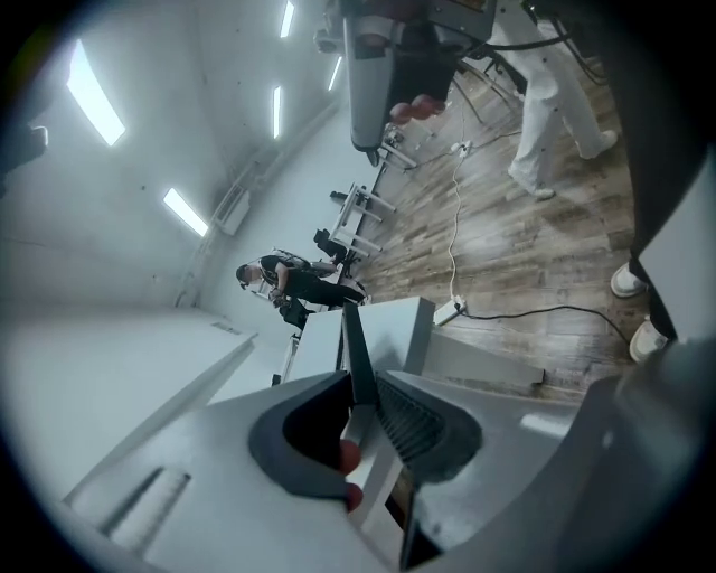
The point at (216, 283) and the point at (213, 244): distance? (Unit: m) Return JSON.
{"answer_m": 0.85}
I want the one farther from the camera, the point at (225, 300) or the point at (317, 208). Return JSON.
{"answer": "point at (317, 208)"}
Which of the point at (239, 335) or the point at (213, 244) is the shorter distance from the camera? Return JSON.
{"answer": "point at (239, 335)"}
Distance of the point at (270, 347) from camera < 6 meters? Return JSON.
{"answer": true}
